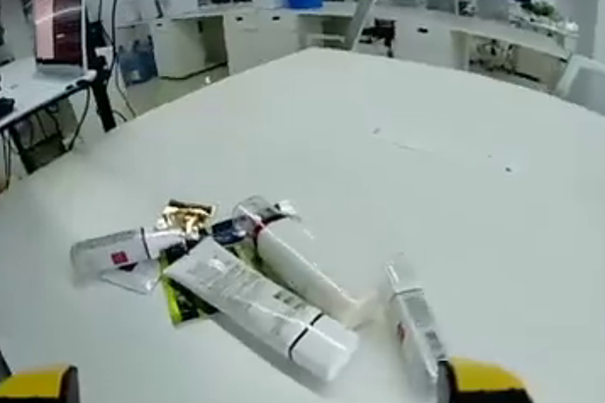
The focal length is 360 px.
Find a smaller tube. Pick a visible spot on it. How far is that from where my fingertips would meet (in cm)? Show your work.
Where the fingertips would meet: pixel (286, 355), depth ≈ 12.8 cm
Smaller tube: pixel (290, 325), depth ≈ 25.0 cm
Ahead = object depth - fingertip depth = 25.0 - 12.8 = 12.2 cm
Right of the fingertips ≈ 1.4 cm
Down from the fingertips ≈ 2.9 cm
Distance = √(ahead² + right² + down²) = √(12.2² + 1.4² + 2.9²) = 12.6 cm
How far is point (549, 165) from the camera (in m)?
0.44
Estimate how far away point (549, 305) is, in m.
0.25
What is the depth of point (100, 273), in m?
0.35
